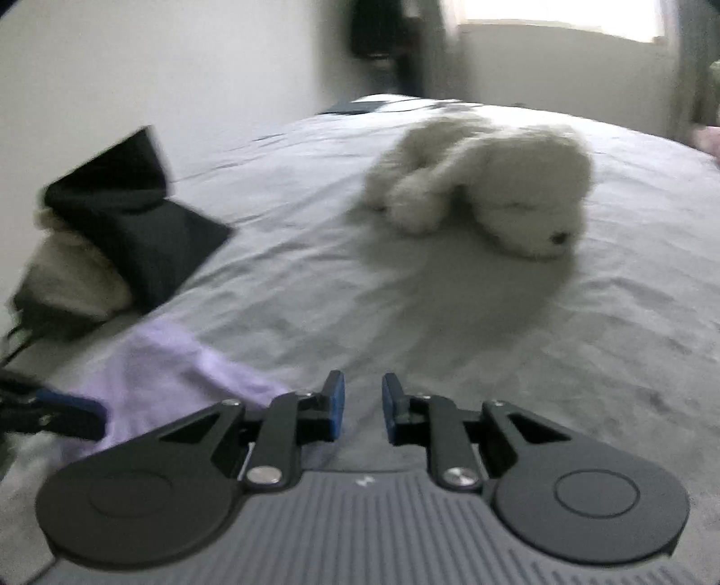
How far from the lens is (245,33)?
126.5 centimetres

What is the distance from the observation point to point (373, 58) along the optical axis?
1.812 m

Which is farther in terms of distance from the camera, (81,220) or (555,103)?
(555,103)

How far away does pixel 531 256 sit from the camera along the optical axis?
0.902ft

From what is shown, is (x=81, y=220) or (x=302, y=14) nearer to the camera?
(x=81, y=220)

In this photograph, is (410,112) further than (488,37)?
No

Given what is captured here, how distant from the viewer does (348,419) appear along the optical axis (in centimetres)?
18.4

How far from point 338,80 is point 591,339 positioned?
2.200 m

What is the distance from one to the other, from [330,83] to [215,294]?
6.628 feet

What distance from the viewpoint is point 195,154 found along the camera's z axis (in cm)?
138.0

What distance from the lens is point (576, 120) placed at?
78.5cm

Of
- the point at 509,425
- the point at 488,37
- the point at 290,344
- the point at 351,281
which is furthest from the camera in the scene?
the point at 488,37

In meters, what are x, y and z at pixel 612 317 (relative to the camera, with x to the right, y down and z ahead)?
(0.190, 0.014, 0.204)

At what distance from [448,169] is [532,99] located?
2.023 metres

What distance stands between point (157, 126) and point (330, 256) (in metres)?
1.455

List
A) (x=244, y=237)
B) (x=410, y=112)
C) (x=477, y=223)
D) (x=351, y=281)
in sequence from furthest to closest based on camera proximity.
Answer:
(x=410, y=112), (x=244, y=237), (x=477, y=223), (x=351, y=281)

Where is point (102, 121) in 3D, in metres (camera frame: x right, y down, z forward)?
(-1.123, -0.766, 0.958)

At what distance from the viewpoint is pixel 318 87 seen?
1753 mm

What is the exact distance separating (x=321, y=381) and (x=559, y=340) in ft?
0.533

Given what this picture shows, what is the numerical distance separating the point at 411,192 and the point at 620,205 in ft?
0.982

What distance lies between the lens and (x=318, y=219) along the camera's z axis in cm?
38.8

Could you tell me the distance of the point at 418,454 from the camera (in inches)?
6.27

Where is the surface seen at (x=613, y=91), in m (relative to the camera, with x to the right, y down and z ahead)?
(1.450, -1.205, 1.240)
